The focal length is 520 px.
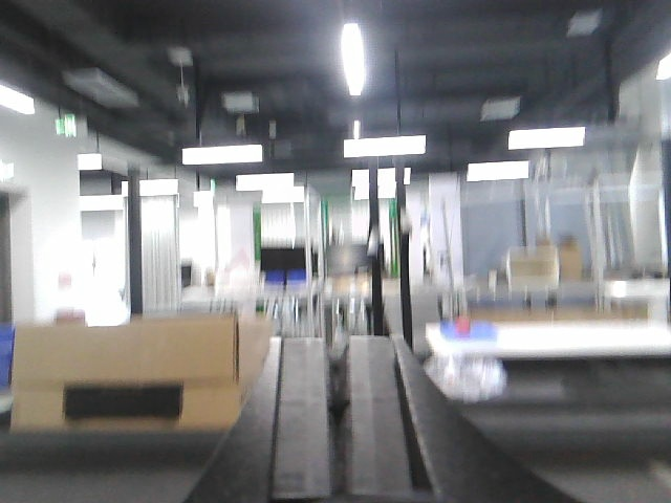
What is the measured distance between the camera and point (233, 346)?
3.257 ft

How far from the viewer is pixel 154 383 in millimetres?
1003

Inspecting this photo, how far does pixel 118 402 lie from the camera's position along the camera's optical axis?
1.008 m

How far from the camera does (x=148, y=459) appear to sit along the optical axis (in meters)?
0.976

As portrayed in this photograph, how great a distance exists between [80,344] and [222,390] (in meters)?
0.301

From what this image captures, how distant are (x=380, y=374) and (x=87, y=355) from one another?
107.3cm

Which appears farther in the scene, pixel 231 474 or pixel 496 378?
pixel 496 378

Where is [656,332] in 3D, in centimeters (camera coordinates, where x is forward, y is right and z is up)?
(210.0, 129.3, -39.6)

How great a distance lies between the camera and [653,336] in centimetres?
203.1

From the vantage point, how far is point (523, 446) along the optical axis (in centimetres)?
89.4

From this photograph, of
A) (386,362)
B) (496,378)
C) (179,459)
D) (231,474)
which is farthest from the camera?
(496,378)

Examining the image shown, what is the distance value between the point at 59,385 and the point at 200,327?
0.995 ft

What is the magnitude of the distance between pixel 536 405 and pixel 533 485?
3.949ft

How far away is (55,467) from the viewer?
996mm

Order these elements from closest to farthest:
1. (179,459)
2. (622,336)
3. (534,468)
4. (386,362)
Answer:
(386,362), (534,468), (179,459), (622,336)

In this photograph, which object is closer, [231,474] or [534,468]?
[231,474]

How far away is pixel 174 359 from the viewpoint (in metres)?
1.002

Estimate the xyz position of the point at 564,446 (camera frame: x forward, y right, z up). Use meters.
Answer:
(0.887, 0.389, -0.361)

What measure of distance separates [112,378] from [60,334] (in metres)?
0.141

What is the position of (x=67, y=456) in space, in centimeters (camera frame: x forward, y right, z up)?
(99.0, -50.6, -42.2)

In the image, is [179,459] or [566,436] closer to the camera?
[566,436]

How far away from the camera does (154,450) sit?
97.1 cm

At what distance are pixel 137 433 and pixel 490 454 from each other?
3.432 ft
